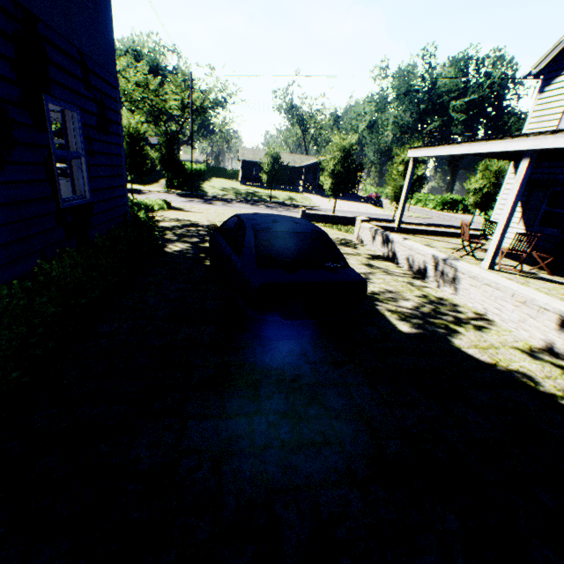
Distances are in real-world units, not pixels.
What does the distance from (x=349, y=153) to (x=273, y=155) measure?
11.2 m

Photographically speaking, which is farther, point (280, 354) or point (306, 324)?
point (280, 354)

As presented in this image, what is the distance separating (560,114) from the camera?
10.7 meters

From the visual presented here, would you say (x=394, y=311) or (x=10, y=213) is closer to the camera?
(x=10, y=213)

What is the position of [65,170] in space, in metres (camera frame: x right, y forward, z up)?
(-22.08, 28.78, 11.38)

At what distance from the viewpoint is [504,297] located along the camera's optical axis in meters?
5.77

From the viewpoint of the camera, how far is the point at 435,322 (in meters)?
5.57

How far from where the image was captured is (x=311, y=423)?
9.63 ft

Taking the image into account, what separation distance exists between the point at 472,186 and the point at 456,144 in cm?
2212

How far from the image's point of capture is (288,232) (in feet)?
14.5

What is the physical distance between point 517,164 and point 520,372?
40.2ft

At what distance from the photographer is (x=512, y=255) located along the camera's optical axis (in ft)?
35.1

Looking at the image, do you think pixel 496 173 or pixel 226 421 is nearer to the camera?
pixel 226 421

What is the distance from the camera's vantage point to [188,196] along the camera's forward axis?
3086 centimetres

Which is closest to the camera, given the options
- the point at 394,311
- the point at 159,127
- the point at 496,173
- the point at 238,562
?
the point at 238,562

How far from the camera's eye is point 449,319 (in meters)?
5.77

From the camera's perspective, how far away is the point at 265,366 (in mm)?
3723

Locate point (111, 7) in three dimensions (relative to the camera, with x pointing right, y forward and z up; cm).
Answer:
(-364, 601, 585)

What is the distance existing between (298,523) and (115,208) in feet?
23.2

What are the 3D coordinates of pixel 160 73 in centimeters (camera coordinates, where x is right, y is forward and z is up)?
(-3301, 7681, 5677)

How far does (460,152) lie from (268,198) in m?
31.9

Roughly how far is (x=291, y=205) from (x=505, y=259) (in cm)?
2693

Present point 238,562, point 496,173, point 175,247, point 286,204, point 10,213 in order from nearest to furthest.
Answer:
point 238,562
point 10,213
point 175,247
point 496,173
point 286,204
